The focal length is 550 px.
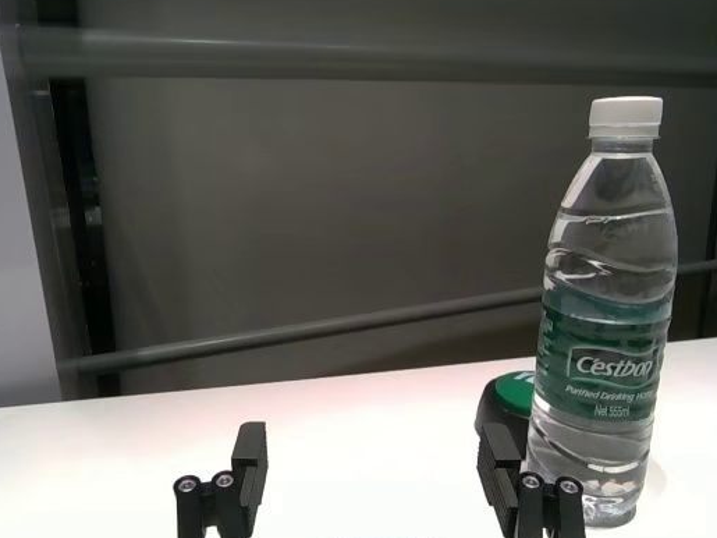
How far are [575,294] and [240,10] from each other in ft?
2.288

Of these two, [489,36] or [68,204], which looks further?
[489,36]

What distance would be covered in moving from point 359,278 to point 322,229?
4.40 inches

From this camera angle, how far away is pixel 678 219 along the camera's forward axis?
1209 mm

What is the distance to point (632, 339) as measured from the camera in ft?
0.884

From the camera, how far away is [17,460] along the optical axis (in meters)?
0.354

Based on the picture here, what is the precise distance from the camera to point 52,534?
11.32 inches

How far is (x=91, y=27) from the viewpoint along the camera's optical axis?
28.64 inches

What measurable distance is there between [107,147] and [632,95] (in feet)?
3.114

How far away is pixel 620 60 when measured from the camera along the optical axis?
0.820 meters

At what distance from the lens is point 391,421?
1.352 feet

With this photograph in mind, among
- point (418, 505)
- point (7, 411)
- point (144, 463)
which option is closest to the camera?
point (418, 505)

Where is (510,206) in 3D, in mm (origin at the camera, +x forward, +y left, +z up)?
(1033, -284, 115)

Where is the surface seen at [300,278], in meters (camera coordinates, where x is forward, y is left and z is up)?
(0.909, 0.098, -0.015)

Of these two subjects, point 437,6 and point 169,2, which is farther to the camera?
point 437,6

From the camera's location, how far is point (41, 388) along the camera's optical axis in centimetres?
45.5

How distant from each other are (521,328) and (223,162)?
0.670 metres

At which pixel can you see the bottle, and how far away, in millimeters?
(599, 333), 272 millimeters
